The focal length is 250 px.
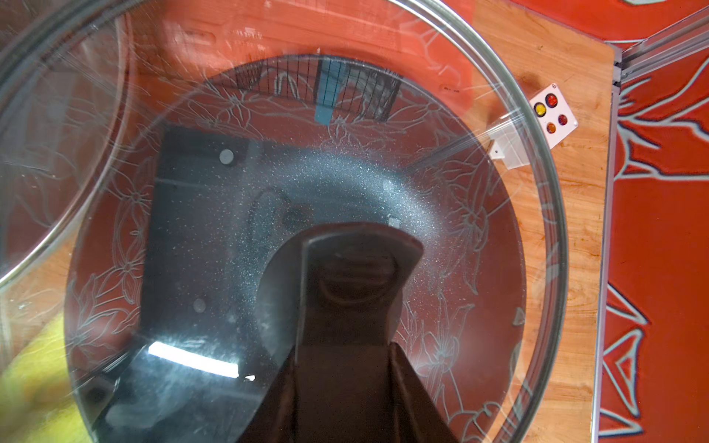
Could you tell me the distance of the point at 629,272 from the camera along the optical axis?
37.7 centimetres

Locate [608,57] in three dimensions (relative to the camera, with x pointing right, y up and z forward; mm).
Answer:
(387, 218, 366)

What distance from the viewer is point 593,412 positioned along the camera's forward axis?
1.083 ft

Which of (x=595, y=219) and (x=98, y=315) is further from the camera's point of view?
(x=595, y=219)

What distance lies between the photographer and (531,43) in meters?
0.34

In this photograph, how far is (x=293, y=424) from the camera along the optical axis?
6.9 centimetres

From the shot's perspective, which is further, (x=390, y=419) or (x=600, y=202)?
(x=600, y=202)

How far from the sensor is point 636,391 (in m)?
0.35

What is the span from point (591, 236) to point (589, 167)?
89mm

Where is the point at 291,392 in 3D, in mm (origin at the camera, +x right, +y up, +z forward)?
(-16, -48, 72)

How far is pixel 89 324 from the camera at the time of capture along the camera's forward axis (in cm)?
13.1

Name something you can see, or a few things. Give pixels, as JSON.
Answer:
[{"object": "glass pot lid", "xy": [460, 192]}]

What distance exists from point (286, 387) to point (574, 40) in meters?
0.53

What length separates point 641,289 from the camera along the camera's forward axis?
363 mm

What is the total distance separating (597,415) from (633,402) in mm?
67

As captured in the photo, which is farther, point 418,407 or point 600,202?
point 600,202

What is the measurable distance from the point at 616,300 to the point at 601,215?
14.5 centimetres

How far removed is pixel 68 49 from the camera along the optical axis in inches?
4.87
